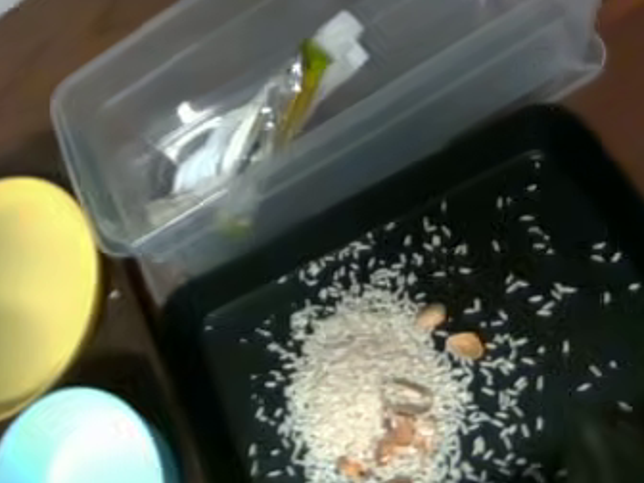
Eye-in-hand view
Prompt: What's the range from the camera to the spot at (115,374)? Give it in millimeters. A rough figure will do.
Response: 407 millimeters.

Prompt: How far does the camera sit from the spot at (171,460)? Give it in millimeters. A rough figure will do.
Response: 357 millimeters.

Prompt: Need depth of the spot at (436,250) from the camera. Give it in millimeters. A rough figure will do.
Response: 378 millimeters.

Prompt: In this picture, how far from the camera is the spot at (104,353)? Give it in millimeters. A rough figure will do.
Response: 414 millimeters.

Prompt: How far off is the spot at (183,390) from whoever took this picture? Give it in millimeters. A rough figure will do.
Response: 370 millimeters.

